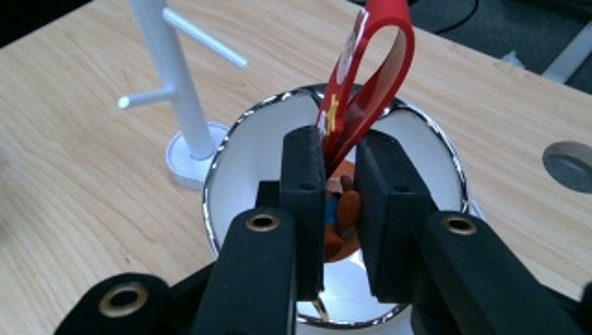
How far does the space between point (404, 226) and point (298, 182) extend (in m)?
0.022

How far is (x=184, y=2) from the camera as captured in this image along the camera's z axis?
481 mm

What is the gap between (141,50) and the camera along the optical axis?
1.408ft

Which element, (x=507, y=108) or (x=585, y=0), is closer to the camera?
(x=507, y=108)

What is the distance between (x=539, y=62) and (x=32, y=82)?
4.644 ft

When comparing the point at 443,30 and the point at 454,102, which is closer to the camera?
the point at 454,102

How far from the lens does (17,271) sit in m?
0.289

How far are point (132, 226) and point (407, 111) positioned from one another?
8.54 inches

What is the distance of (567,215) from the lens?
10.94 inches

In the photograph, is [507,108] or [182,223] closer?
[182,223]

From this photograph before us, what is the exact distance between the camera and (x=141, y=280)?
6.3cm

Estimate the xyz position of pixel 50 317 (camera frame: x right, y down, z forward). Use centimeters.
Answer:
(-15.8, 9.7, 26.7)

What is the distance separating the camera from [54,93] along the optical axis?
1.311 ft

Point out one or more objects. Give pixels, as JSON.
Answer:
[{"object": "red strap", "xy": [376, 65]}]

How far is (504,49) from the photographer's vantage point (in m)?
1.342

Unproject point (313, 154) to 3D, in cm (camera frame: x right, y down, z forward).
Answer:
(0.4, -0.3, 9.3)

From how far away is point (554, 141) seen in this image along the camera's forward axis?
316mm

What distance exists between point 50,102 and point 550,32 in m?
1.560
